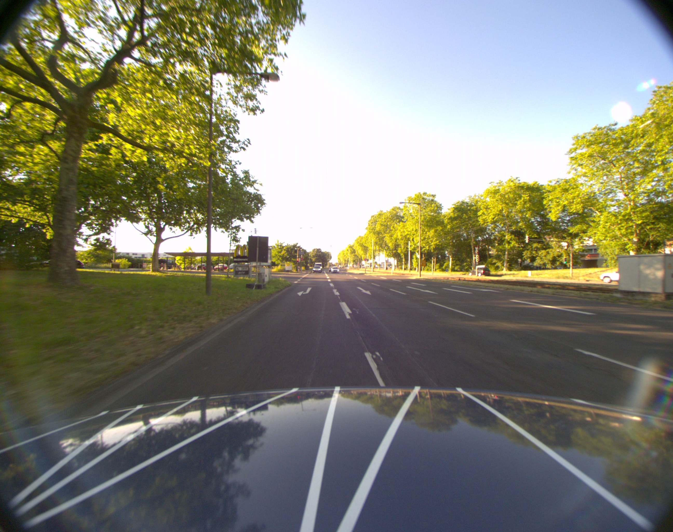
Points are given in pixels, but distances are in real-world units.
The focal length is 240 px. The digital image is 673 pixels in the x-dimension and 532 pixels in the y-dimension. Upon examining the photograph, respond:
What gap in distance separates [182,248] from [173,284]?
40117 mm

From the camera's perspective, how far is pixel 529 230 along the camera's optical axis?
157 feet

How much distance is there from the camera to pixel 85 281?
31.8ft

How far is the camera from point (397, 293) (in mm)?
15008

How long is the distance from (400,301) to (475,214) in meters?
51.6

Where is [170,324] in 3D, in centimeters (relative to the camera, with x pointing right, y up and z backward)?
(-433, -145, -612)

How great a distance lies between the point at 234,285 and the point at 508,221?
5598 centimetres

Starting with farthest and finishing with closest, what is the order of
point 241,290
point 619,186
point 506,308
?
1. point 619,186
2. point 241,290
3. point 506,308

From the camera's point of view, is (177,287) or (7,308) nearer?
(7,308)

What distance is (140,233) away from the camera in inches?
1004

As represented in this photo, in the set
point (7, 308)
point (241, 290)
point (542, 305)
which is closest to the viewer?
point (7, 308)

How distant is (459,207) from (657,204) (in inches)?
1127

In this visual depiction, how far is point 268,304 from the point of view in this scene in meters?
10.7

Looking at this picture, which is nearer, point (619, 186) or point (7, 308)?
point (7, 308)

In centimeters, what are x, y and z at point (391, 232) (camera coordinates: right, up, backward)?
(1580, 1057, -6908)

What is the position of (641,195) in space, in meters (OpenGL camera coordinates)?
(36.85, 8.85, -28.71)

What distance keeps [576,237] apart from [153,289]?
64.7 metres

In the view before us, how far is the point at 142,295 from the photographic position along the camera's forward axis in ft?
28.3

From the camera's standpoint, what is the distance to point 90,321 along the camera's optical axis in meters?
5.49

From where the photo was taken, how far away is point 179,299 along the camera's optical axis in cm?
886

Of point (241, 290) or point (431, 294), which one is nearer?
point (241, 290)

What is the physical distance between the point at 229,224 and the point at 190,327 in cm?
1606

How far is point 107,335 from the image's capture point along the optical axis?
489 centimetres
